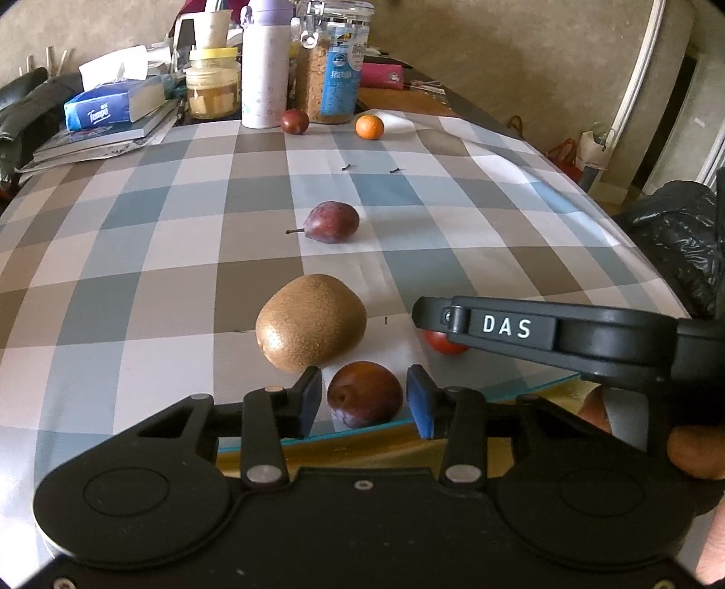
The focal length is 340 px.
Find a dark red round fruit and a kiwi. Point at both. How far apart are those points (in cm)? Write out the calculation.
Dark red round fruit: at (295, 121), depth ~ 39.3 cm
Kiwi: at (313, 320), depth ~ 16.4 cm
Difference in the image plane ~ 24.7 cm
Depth difference = 39.3 - 16.4 = 22.9 cm
Distance = sqrt(difference in the image plane**2 + depth difference**2) = sqrt(24.7**2 + 22.9**2) = 33.7 cm
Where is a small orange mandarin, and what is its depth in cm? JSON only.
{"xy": [368, 125], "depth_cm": 41.3}
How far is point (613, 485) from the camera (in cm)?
4.6
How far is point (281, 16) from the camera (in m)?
0.311
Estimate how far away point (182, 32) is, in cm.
55.1
